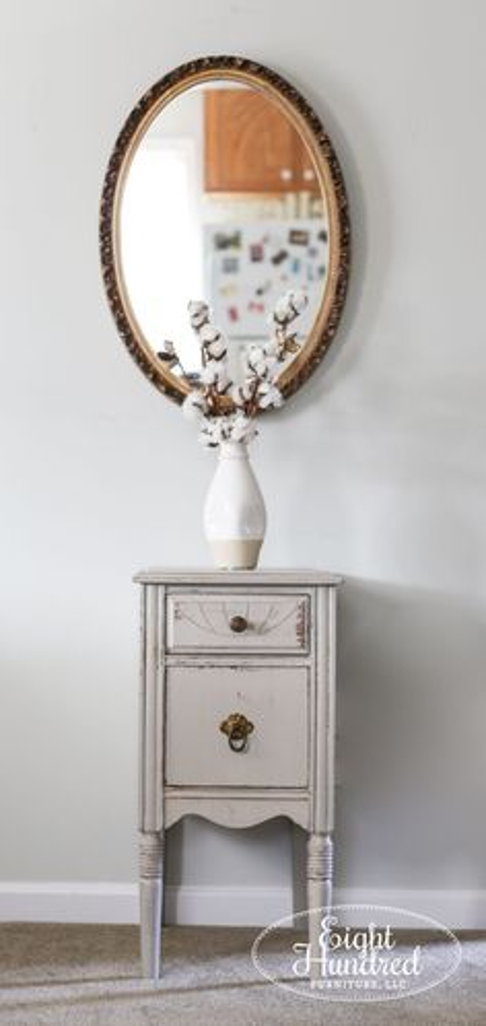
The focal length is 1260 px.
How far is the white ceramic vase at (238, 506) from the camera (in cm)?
241.2
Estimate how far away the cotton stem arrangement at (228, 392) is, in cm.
244.7
